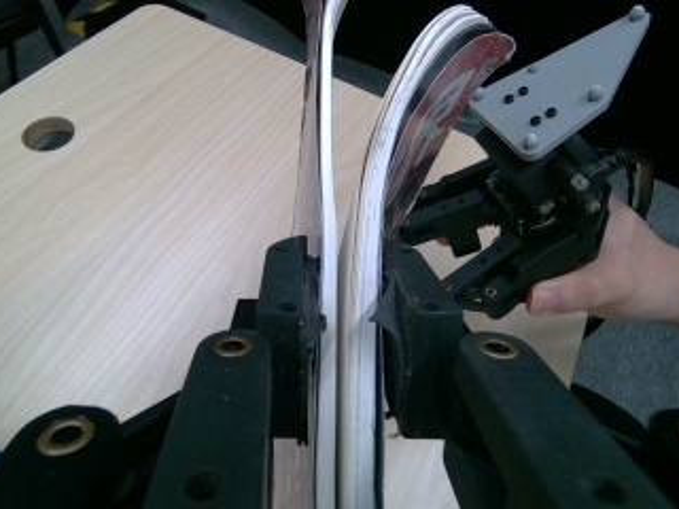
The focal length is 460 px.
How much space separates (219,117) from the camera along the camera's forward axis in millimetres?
478

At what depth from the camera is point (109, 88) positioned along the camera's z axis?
482 mm

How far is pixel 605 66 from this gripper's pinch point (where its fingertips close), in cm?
16.8

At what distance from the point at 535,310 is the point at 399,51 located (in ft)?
4.184

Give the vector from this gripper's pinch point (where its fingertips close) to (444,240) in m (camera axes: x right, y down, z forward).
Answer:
(0.066, -0.016, 0.183)

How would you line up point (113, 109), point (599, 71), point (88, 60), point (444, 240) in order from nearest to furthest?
1. point (599, 71)
2. point (444, 240)
3. point (113, 109)
4. point (88, 60)

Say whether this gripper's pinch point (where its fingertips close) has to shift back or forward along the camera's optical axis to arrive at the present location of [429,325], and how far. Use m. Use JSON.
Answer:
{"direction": "back", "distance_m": 0.036}

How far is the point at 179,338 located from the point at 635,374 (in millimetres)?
1164

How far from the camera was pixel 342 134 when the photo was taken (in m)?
0.485

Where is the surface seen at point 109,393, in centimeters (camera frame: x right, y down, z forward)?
(-16.2, 9.8, 31.0)

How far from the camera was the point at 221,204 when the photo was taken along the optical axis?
0.416 m

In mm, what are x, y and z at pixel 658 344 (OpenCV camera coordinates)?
(781, 222, 1193)

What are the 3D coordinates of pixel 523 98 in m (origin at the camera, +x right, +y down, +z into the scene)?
(0.081, -0.069, 0.211)

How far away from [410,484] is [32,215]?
0.373 meters

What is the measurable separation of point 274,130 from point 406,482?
13.66 inches

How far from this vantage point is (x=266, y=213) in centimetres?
41.7

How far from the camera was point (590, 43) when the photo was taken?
21.4 centimetres

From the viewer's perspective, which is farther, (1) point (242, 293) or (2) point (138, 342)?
(1) point (242, 293)

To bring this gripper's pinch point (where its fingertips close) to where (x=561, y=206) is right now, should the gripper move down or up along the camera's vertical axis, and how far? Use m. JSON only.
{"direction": "up", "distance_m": 0.031}

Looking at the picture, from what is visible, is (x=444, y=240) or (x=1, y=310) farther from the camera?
(x=1, y=310)

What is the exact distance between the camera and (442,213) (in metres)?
0.273

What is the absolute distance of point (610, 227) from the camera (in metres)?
0.261

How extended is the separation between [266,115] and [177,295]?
0.752 ft

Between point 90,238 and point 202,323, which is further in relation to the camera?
point 90,238

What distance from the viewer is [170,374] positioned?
324mm

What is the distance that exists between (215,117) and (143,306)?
0.743 feet

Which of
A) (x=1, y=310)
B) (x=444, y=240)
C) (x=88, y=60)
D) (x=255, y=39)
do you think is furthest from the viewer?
(x=255, y=39)
